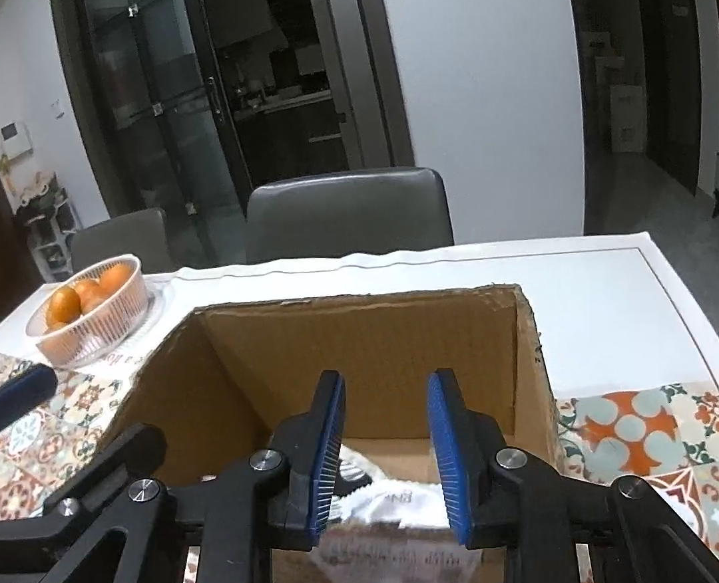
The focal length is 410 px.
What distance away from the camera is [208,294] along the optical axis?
64.4 centimetres

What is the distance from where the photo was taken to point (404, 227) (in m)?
0.62

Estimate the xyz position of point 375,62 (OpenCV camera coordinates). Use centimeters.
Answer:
(4.3, -75.4, 120.3)

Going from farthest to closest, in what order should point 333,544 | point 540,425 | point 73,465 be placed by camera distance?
point 73,465, point 540,425, point 333,544

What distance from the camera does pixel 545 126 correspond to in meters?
1.16

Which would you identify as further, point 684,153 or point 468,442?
point 684,153

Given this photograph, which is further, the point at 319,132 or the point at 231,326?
the point at 319,132

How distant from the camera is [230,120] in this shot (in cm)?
152.6

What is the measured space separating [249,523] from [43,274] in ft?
8.53

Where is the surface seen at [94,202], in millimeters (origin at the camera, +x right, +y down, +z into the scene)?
(-1409, -451, 1811)

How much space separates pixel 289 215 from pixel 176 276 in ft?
0.85

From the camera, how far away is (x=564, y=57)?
1013 mm

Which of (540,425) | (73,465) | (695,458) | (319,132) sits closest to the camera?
(540,425)

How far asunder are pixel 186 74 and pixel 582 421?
1.79m

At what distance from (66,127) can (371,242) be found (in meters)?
1.95

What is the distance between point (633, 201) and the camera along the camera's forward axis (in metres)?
2.08

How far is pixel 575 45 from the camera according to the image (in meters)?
0.98

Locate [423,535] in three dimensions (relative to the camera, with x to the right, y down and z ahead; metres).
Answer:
(0.021, 0.086, 0.124)

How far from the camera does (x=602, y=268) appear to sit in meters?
0.46

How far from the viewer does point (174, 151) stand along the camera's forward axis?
166.1 centimetres

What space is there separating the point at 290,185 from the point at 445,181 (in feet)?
2.68

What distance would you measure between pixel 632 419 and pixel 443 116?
117.3cm

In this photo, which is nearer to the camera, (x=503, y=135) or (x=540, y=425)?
(x=540, y=425)
